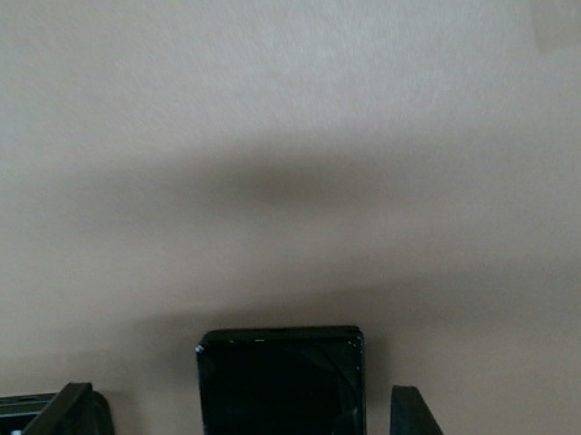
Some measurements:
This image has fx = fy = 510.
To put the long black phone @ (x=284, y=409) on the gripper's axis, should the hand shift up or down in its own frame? down
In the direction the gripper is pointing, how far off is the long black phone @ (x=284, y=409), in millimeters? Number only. 45
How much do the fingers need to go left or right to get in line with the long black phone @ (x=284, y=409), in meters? right by 0.014
